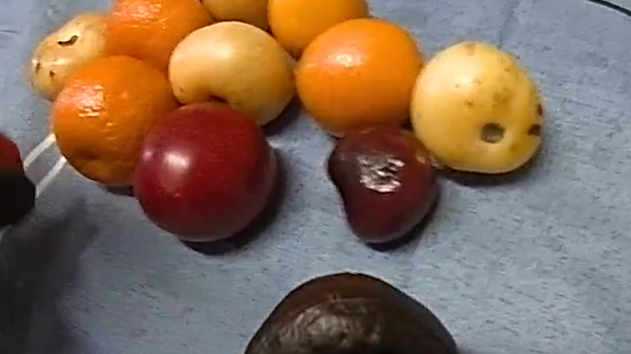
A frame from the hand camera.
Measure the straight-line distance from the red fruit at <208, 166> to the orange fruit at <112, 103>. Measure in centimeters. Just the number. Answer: 4.6
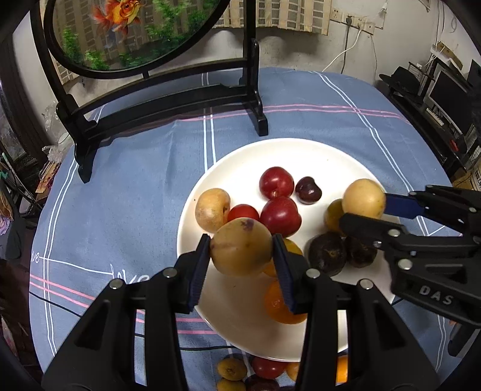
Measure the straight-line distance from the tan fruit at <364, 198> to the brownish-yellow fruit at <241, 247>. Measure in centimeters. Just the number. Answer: 9.3
